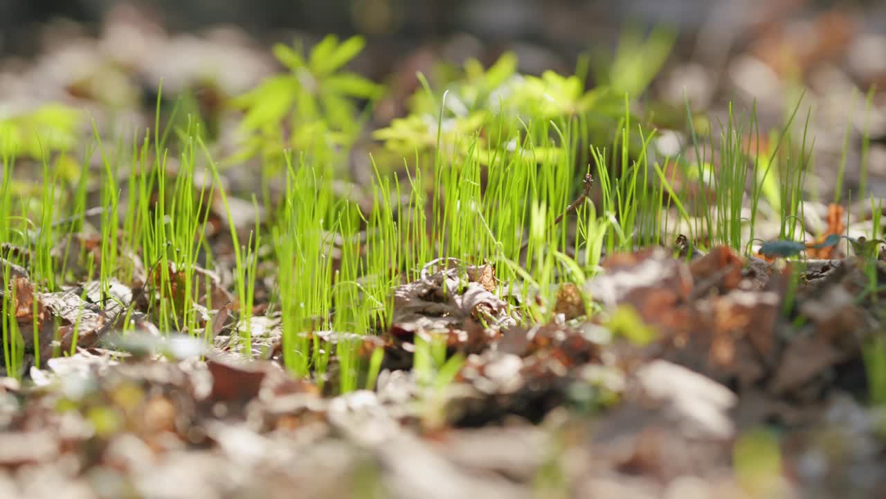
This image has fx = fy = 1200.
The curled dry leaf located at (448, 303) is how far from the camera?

41.3 cm

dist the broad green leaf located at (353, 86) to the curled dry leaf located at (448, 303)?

18.0 cm

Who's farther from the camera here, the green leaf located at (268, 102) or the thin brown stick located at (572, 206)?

the green leaf

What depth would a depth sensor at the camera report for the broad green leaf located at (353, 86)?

56.0 cm

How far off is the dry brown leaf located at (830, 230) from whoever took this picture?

49.2 cm

